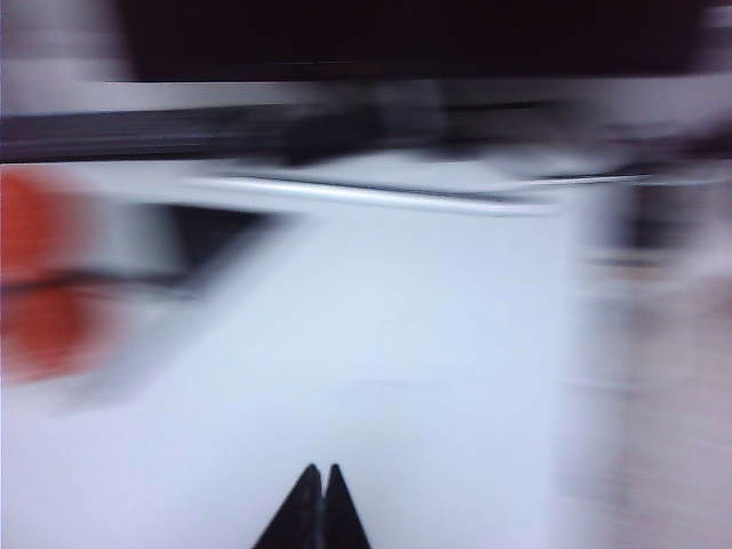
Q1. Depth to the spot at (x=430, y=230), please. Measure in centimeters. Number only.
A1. 36.9

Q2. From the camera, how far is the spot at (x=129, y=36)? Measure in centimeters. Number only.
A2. 48.3

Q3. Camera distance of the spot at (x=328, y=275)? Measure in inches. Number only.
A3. 13.0

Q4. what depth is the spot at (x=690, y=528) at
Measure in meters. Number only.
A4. 0.231

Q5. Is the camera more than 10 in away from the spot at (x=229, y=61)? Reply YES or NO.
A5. YES

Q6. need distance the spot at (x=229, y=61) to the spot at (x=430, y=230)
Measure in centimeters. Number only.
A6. 24.5

